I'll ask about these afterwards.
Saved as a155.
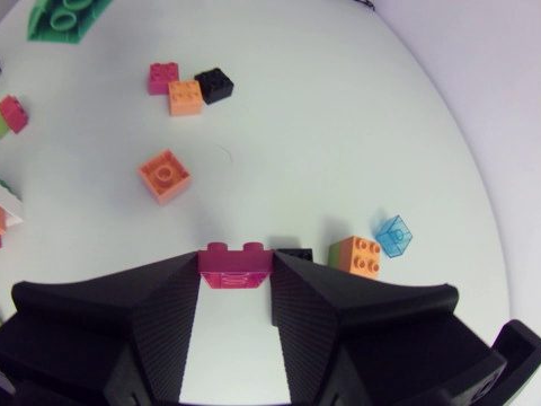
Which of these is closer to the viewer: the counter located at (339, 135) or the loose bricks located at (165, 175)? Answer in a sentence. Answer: In the comparison between the counter located at (339, 135) and the loose bricks located at (165, 175), the closer to the camera is the loose bricks.
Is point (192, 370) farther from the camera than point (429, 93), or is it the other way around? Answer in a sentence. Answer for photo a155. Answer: Out of point (192, 370) and point (429, 93), the one further from the camera is point (429, 93).
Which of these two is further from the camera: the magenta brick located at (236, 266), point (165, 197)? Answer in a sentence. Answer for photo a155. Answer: From the camera's viewpoint, the farther of the magenta brick located at (236, 266) and point (165, 197) is point (165, 197).
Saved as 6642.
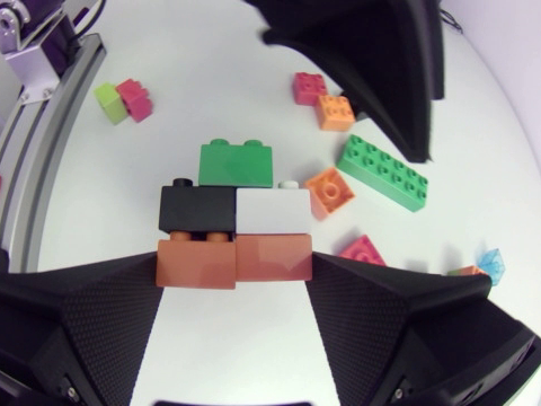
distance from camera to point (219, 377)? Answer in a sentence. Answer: The distance from the camera to point (219, 377) comes out to 0.156 m.
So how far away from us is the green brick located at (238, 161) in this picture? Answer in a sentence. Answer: The depth of the green brick located at (238, 161) is 0.119 m.
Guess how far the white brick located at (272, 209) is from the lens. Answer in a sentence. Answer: From where the picture was taken, the white brick located at (272, 209) is about 0.116 m away.
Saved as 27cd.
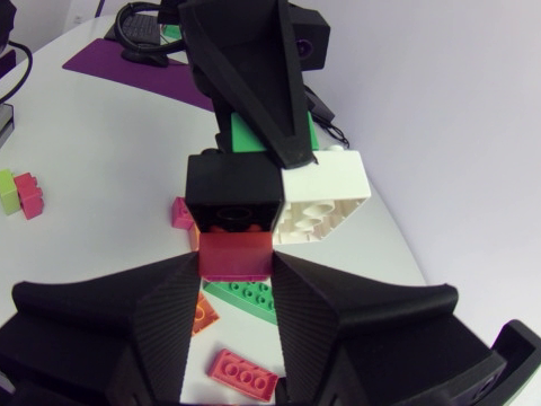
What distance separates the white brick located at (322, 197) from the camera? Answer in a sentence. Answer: The white brick located at (322, 197) lies at roughly 0.084 m from the camera.
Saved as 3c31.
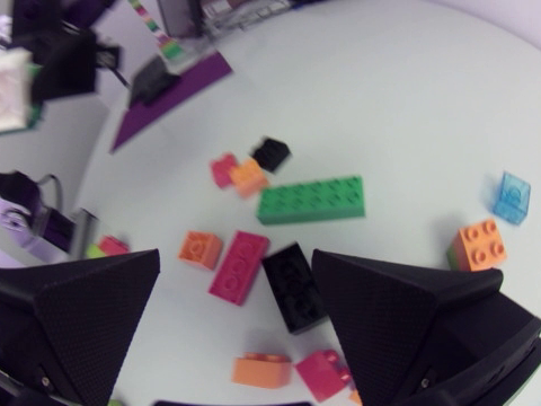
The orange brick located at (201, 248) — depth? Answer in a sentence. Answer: In camera coordinates, the orange brick located at (201, 248) has a depth of 0.230 m.
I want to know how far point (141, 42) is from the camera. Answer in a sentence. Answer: From where the picture was taken, point (141, 42) is about 1.816 m away.
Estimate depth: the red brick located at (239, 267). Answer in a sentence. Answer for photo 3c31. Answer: The range from the camera to the red brick located at (239, 267) is 0.211 m.
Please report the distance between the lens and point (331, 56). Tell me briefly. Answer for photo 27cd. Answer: Looking through the camera, point (331, 56) is about 1.045 m away.
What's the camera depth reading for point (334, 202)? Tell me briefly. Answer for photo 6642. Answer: The range from the camera to point (334, 202) is 0.200 m.
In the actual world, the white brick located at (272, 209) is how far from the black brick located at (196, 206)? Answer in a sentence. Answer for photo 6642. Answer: In the real scene, the white brick located at (272, 209) and the black brick located at (196, 206) are separated by 0.034 m, point to point.
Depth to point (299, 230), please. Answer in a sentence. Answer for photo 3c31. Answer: The distance from the camera to point (299, 230) comes out to 0.226 m.
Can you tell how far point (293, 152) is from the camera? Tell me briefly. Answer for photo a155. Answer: Point (293, 152) appears at a camera distance of 0.263 m.
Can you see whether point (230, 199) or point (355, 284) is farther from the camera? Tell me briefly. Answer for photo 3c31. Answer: For point (230, 199) versus point (355, 284), the deeper object is point (230, 199).
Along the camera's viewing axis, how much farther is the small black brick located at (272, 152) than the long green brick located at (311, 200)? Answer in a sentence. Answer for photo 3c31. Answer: The depth offset of the small black brick located at (272, 152) relative to the long green brick located at (311, 200) is 0.055 m.
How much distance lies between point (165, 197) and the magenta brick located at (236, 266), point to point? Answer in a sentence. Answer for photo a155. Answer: Taking depth into account, point (165, 197) and the magenta brick located at (236, 266) are 0.115 m apart.
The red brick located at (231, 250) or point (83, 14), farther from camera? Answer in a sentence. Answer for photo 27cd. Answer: Comparing the red brick located at (231, 250) with point (83, 14), the object at greater depth is point (83, 14).
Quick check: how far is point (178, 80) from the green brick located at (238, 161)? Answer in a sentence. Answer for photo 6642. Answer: A straight line from point (178, 80) to the green brick located at (238, 161) would be 0.188 m long.
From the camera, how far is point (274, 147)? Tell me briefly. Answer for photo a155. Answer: The range from the camera to point (274, 147) is 0.257 m.
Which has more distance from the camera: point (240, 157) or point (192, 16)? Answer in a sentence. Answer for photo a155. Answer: In terms of distance to the camera, between point (192, 16) and point (240, 157) the larger belongs to point (192, 16).
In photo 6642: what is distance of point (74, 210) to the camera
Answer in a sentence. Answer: Relative to the camera, point (74, 210) sits at a depth of 0.179 m.
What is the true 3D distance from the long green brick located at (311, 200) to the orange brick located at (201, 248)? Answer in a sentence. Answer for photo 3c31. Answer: The real-world distance between the long green brick located at (311, 200) and the orange brick located at (201, 248) is approximately 0.109 m.
